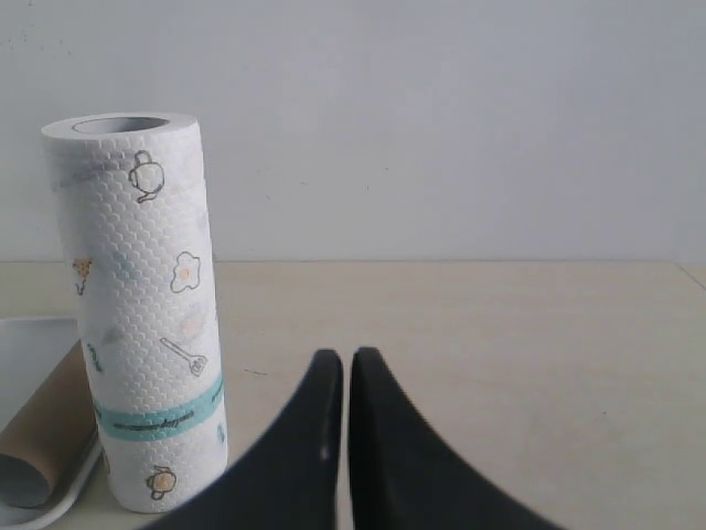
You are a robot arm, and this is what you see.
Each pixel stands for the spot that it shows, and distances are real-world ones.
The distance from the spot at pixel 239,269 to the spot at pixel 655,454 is 0.50 m.
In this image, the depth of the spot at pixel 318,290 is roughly 0.65 m.
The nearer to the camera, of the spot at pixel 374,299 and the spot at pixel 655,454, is the spot at pixel 655,454.
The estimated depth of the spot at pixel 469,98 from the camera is 0.63 m.
